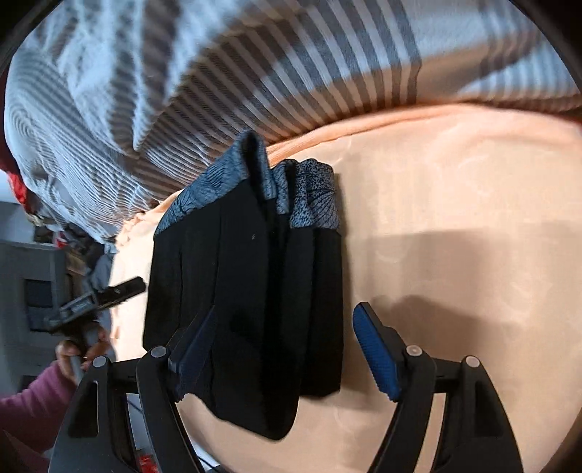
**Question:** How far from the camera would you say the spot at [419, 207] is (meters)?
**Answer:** 0.13 m

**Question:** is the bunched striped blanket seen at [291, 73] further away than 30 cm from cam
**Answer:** nope

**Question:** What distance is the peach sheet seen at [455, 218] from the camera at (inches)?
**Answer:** 5 in

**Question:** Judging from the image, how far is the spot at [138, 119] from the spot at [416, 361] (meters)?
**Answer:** 0.27 m

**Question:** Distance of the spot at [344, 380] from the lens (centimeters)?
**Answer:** 13 cm

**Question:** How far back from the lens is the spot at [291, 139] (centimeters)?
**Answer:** 20 cm

